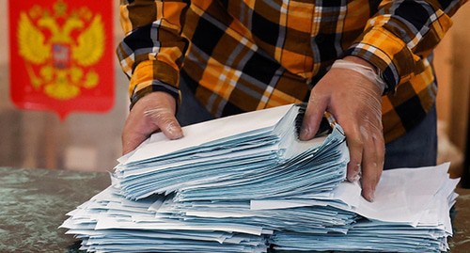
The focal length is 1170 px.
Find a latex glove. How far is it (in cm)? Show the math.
Location: (352, 120)
Edge pixels: (332, 68), (373, 196)
Apparent size = √((373 − 332)² + (196 − 68)²) = 134 px
Physical size ≈ 18.0 cm
Depth = focal length × physical size ÷ apparent size = 1170 × 18.0 ÷ 134 = 157.2 cm
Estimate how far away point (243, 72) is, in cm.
197.1
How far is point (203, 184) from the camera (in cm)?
143.3
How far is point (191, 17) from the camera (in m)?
1.980
